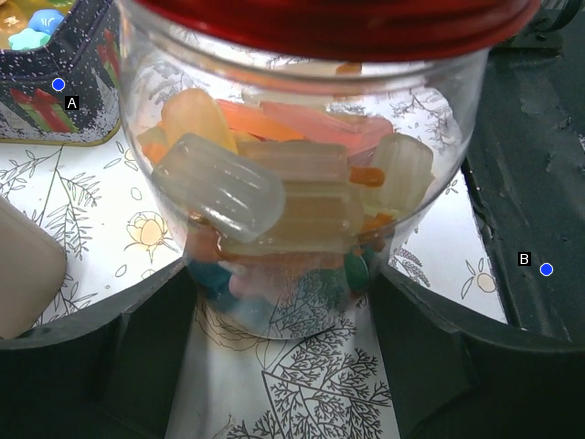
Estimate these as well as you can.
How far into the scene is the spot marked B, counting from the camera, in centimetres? ~15.8 centimetres
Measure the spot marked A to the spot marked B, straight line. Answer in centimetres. ~22.9 centimetres
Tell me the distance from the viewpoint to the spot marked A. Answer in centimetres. ~15.2 centimetres
